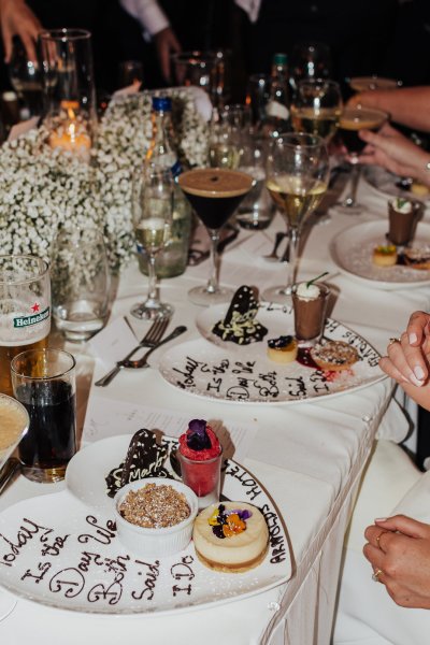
Of the white dessert plate at column 256, row 368 and the bottle with blue cap at column 181, row 203, the camera is farther from the bottle with blue cap.
To grasp the white ceramic ramekin at column 156, row 535, the gripper must open about 0.08 meters.
Along the camera's viewing axis, the espresso martini glass at column 214, row 216 is 1.56 meters out.
To fit around the stemmed wine glass at column 295, row 190, the fingers should spread 0.08 meters.
